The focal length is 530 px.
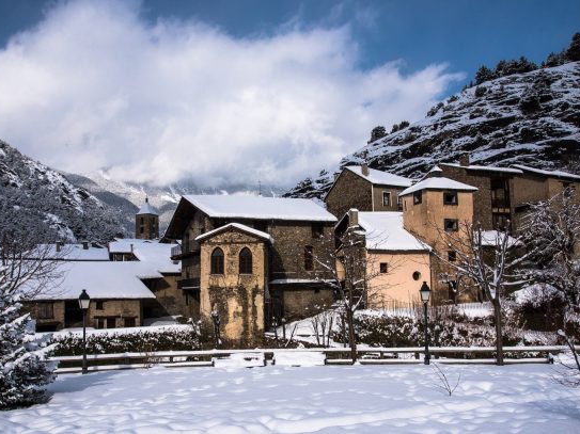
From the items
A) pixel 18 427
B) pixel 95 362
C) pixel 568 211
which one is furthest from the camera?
pixel 568 211

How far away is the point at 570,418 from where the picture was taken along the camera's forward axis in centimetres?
1089

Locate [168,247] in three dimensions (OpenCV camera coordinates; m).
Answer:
(-13.98, 3.55, 60.63)

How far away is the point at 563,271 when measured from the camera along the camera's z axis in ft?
97.6

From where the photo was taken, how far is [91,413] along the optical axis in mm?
12060

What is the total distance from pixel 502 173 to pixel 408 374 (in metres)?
38.8

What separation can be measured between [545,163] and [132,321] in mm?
65174

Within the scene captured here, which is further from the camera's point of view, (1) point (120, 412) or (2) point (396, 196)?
(2) point (396, 196)

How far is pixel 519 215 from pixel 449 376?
38.6 meters

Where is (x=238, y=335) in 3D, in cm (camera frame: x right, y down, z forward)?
(-336, 775, 3465)

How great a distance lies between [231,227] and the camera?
35.6 m

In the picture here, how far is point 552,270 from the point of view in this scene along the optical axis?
31.6 meters

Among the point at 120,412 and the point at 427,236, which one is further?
the point at 427,236

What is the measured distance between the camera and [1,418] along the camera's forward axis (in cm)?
1161

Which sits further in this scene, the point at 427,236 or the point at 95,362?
the point at 427,236

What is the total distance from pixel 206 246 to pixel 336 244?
11627 mm

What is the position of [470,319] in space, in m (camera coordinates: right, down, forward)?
(10.15, 5.77, 30.17)

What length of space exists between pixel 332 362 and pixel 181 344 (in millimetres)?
14847

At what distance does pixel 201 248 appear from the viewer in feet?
119

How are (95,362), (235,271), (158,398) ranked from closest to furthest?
(158,398) → (95,362) → (235,271)

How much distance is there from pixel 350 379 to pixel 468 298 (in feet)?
84.2

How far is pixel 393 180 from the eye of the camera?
5401 cm

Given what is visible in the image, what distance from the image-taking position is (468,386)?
1432 centimetres
